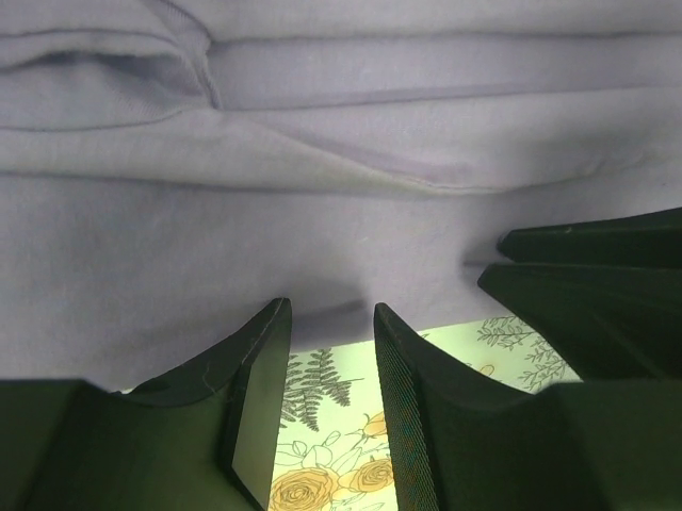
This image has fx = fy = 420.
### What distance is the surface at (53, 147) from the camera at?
Around 103 millimetres.

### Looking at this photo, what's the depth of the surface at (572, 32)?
Around 134 millimetres.

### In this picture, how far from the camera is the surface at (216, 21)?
Around 104 millimetres.

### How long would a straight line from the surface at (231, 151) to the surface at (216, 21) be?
Around 32 millimetres.

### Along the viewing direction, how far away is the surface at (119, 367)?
Around 142 millimetres.

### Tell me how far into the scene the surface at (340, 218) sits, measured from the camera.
Around 145 millimetres.

